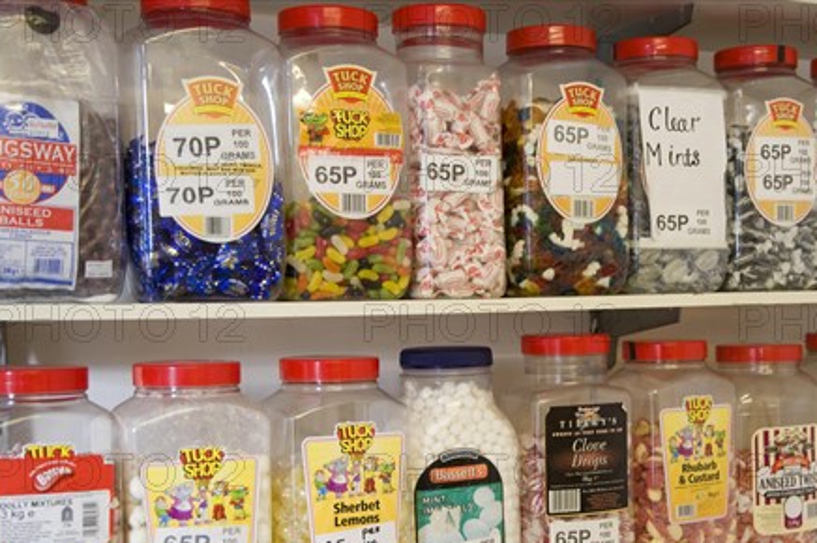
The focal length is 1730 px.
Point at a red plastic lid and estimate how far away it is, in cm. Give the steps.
Position in the image: (186, 375)
Endpoints: (133, 375), (240, 373)
Size in the image = √((240 − 133)² + (375 − 373)²) = 107 px
Physical size ≈ 9.3 cm
Distance from the camera = focal length × physical size / size in the image = 1730 × 9.3 / 107 = 150.4 cm
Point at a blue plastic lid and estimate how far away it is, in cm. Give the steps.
Position in the image: (446, 358)
Endpoints: (400, 358), (491, 356)
Size in the image = √((491 − 400)² + (358 − 356)²) = 91 px
Physical size ≈ 8.7 cm
Distance from the camera = focal length × physical size / size in the image = 1730 × 8.7 / 91 = 165.4 cm
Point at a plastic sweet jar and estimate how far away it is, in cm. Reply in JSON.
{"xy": [193, 519], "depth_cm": 149.8}
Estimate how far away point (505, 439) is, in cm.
165.4
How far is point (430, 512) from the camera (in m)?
1.61
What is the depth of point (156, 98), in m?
1.50
